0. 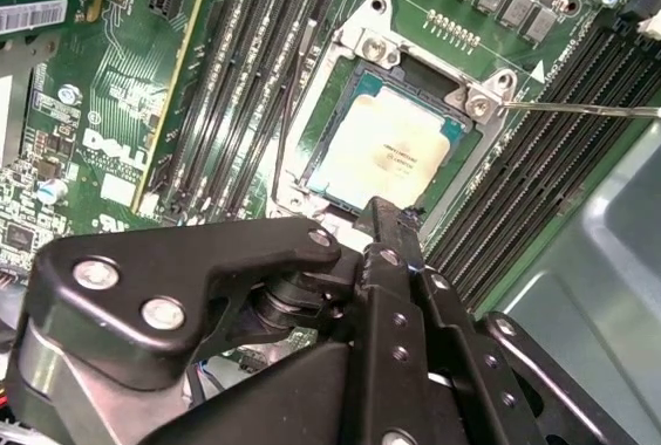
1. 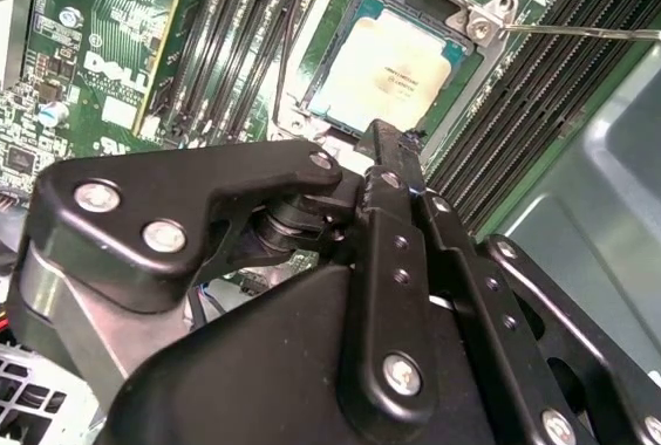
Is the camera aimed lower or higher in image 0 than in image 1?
Higher.
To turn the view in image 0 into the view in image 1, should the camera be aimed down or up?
Down.
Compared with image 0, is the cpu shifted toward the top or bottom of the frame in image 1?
Top.
